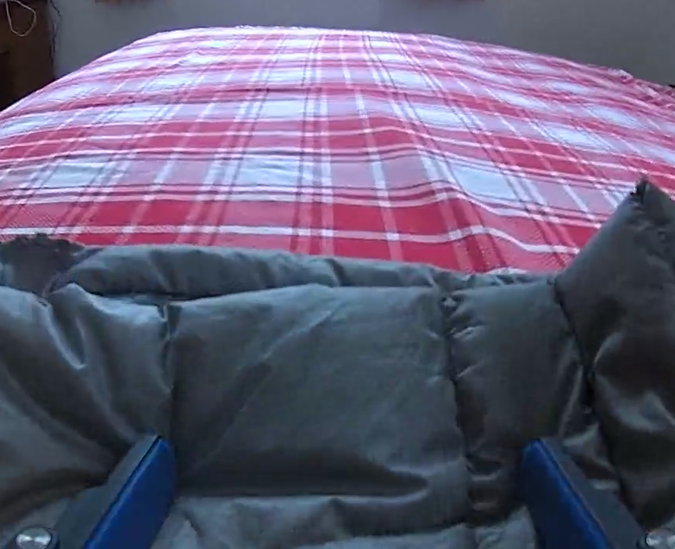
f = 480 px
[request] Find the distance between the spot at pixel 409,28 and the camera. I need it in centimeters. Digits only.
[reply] 176.5
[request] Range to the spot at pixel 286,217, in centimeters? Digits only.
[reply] 29.3
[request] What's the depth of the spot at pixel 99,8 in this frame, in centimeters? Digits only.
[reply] 168.5
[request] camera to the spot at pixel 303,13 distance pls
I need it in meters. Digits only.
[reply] 1.756
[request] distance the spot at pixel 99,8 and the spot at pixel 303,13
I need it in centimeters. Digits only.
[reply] 91.1
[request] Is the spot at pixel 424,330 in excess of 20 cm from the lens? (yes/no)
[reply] No.
